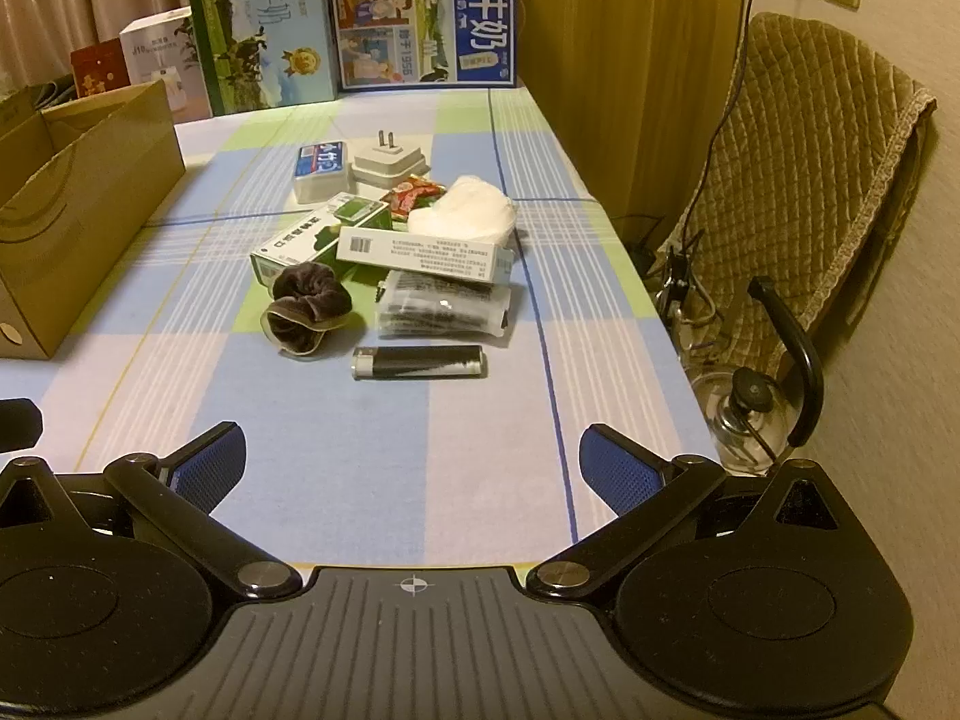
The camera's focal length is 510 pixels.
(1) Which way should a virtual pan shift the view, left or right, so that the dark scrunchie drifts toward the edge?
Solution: Right
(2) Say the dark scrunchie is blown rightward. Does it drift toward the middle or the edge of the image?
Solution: The middle
